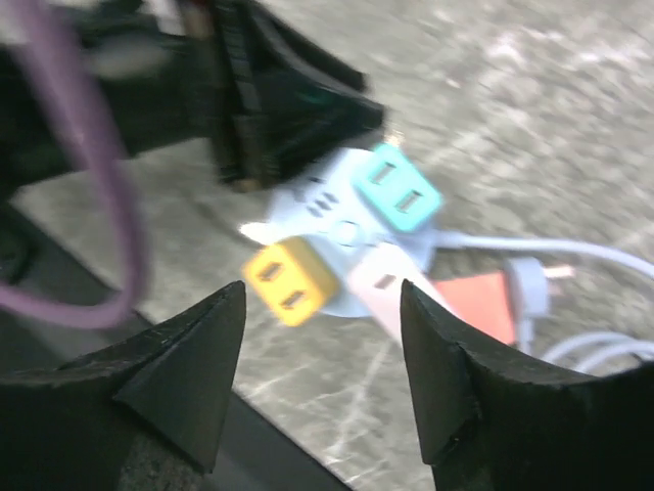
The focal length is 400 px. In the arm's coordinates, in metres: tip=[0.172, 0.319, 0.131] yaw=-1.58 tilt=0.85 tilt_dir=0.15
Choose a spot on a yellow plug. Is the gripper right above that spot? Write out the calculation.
Yellow plug: at (287, 273)
Where the gripper would land: (338, 279)
Offset right in the image ~ -0.026 m
Offset up in the image ~ 0.002 m
Image right, in the arm's axes = (cos(yaw), sin(yaw)) = (cos(-1.58), sin(-1.58)) = (-0.009, -1.000)
Image up, in the arm's axes = (-sin(yaw), cos(yaw)) = (1.000, -0.009)
Move = offset right * image right + offset up * image up = -0.026 * (-0.009, -1.000) + 0.002 * (1.000, -0.009) = (0.002, 0.026) m
New position = tip + move = (0.172, 0.319) + (0.002, 0.026) = (0.174, 0.345) m
Distance to move = sqrt(0.002**2 + 0.026**2) = 0.026 m
Lined up (within 0.02 m)? 0.026 >= 0.02, so no
